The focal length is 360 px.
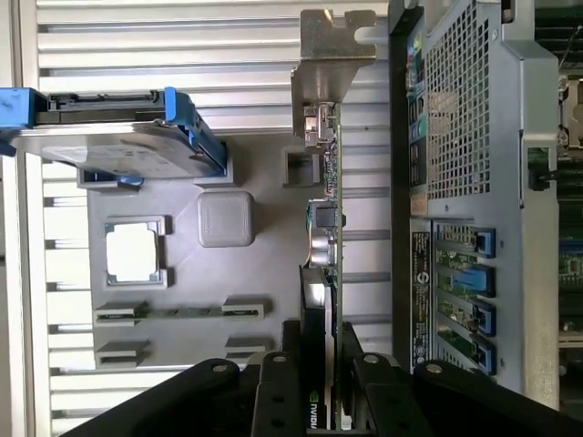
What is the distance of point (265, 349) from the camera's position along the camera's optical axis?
0.303m

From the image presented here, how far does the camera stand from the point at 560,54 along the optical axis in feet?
1.015

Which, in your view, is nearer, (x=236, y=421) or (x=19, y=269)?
(x=236, y=421)

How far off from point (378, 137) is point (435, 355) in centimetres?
19.8

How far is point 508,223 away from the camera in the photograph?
172 mm

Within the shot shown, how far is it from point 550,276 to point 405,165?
16.7cm

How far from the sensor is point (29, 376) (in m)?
0.330

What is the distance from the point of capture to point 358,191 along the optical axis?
1.085ft

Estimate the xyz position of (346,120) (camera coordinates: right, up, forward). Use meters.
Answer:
(0.050, 0.093, 0.330)

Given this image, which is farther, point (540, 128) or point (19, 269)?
point (19, 269)

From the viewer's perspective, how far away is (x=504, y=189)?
0.572 feet

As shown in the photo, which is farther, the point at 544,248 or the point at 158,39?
the point at 158,39

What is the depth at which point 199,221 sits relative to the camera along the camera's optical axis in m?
0.187

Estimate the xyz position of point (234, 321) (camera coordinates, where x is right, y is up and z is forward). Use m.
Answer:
(-0.052, -0.089, 0.323)

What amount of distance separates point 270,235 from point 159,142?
0.486 ft

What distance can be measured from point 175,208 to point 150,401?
24.8 cm

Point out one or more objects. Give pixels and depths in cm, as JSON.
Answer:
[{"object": "parts tray", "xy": [265, 182], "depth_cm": 32.3}, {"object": "worktop", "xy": [183, 37], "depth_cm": 32.8}, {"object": "silver panel", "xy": [465, 101], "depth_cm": 21.4}, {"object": "silver-topped processor", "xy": [133, 252], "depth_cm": 30.8}, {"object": "silver hard drive", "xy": [101, 150], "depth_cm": 21.2}]

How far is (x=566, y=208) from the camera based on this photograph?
310 millimetres
